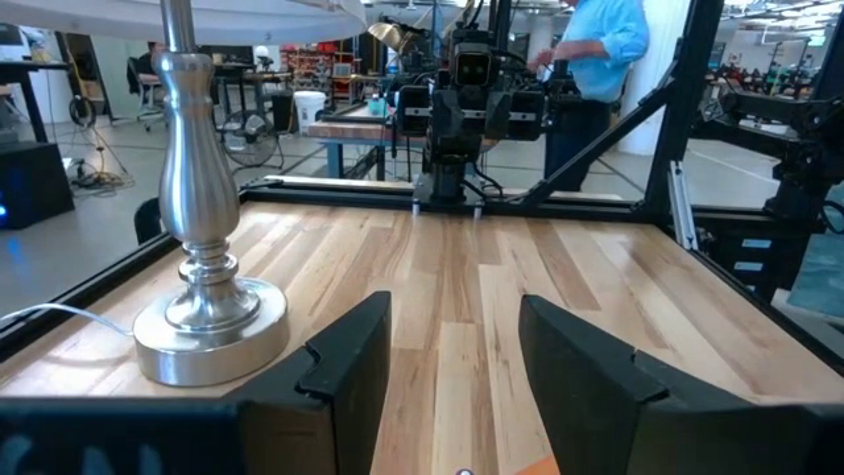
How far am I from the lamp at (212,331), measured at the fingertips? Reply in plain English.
The lamp at (212,331) is located 31.7 cm from the end effector's fingertips.
